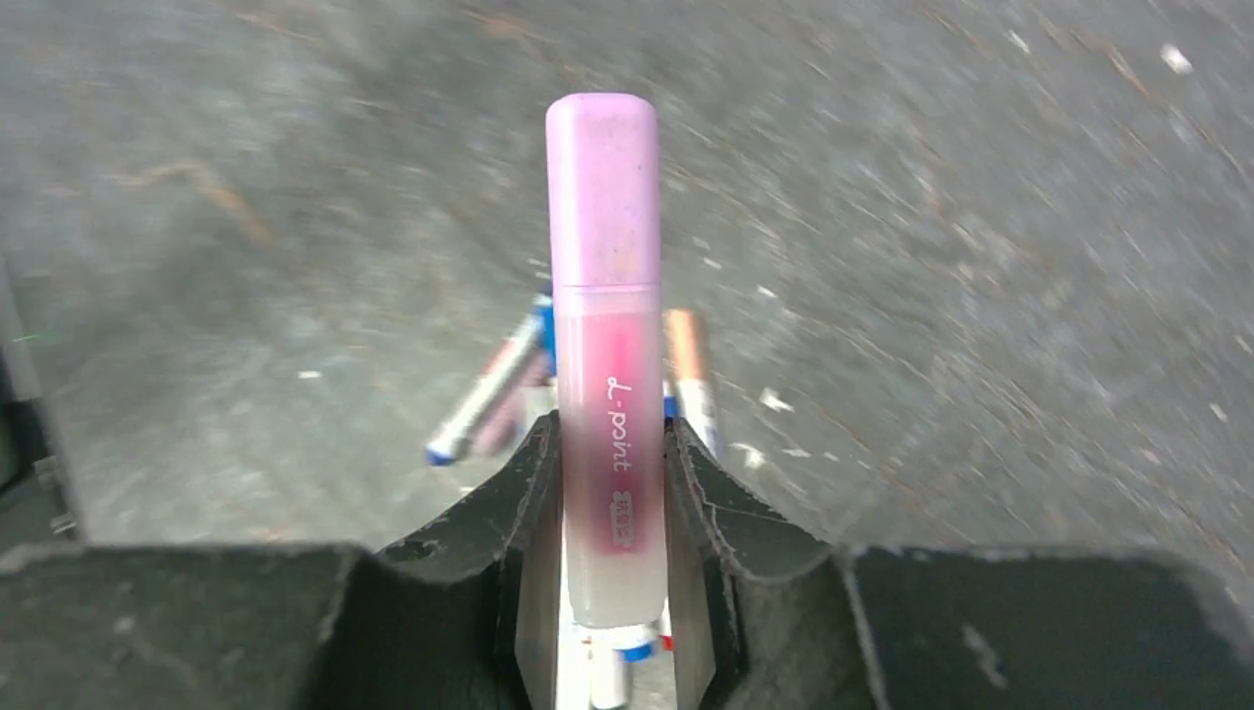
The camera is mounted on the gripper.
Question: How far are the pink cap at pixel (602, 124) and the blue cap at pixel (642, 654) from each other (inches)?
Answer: about 8.1in

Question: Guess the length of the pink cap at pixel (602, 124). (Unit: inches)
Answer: about 1.5in

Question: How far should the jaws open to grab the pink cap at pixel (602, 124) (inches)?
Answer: about 0.9in

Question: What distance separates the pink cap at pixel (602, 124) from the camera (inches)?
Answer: about 5.0in

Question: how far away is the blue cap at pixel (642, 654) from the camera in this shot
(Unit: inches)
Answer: about 9.9in

